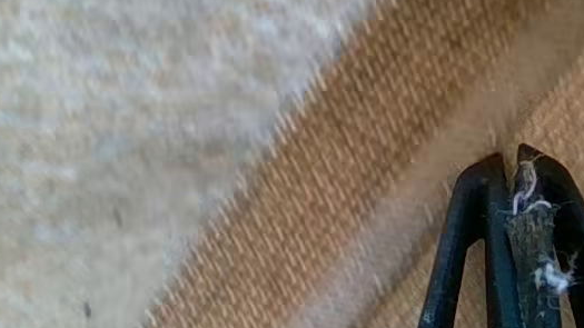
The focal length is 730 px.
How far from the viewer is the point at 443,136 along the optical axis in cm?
16.4

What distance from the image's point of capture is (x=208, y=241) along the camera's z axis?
0.616 ft

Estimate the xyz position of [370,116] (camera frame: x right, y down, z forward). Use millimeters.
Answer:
(19, -11, 171)

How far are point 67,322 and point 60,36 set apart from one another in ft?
0.24

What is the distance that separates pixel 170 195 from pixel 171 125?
1.7cm

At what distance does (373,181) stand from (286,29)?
0.135ft

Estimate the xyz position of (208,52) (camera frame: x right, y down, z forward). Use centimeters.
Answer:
(-1.8, -2.6, 18.1)

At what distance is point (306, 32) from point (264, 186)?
3.8 cm

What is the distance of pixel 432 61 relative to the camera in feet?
0.55

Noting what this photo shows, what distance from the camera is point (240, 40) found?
17.9cm

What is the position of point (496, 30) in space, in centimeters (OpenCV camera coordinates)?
(4.7, -3.1, 16.3)

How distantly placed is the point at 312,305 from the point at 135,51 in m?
0.07

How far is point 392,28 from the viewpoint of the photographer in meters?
0.17

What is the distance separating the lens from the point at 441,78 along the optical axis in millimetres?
166

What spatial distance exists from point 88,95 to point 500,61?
98 mm

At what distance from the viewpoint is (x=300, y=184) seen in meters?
0.18

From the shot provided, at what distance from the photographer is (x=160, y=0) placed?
18.1 centimetres

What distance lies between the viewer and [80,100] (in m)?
0.19
